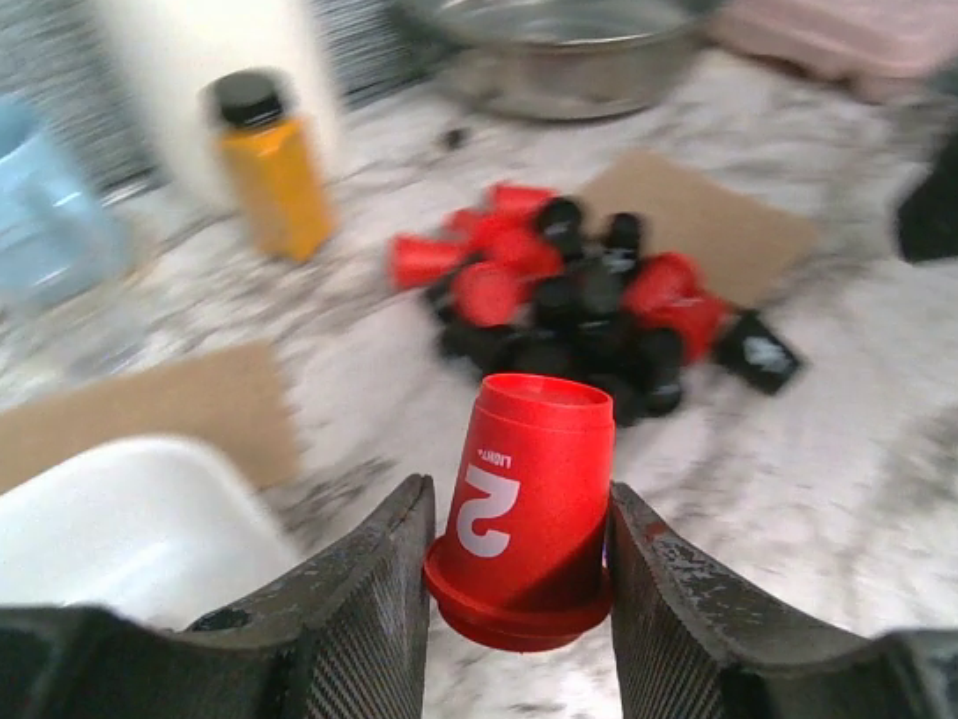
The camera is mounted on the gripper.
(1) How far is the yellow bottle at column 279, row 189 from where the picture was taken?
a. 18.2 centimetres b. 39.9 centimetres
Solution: b
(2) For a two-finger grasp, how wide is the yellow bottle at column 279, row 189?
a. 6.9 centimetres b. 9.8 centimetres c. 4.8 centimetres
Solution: c
